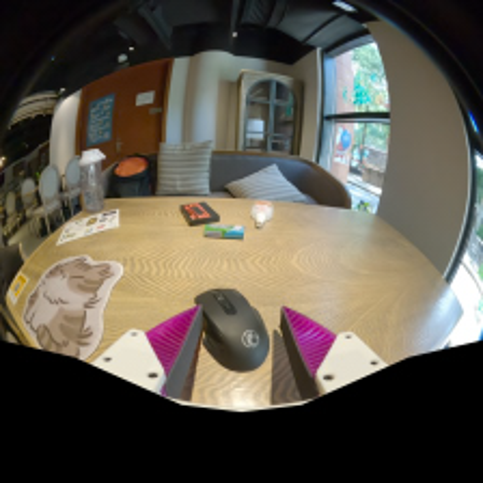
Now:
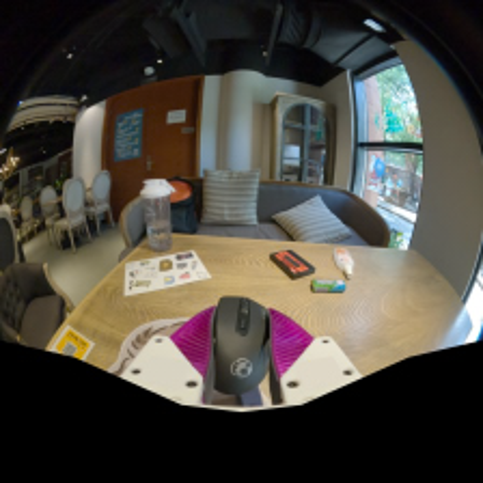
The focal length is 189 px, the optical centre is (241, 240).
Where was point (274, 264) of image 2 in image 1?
[181, 214]
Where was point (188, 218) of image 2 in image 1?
[141, 190]
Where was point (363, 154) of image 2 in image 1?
[330, 126]
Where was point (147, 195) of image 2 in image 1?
[82, 162]
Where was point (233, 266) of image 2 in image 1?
[143, 217]
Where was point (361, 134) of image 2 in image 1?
[328, 107]
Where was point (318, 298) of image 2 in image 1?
[207, 242]
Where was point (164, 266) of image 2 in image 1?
[91, 221]
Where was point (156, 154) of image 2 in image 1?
[125, 135]
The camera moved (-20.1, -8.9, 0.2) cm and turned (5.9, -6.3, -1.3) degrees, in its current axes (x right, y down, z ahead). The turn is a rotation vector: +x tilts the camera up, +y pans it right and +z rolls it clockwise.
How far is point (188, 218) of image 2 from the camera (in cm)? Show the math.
Same point in image 1: (141, 190)
Lens distortion: too large to triangulate
Depth by eye ≈ 130.1 cm
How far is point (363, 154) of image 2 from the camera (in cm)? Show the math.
Same point in image 1: (330, 126)
Lens distortion: too large to triangulate
Depth by eye ≈ 171.5 cm
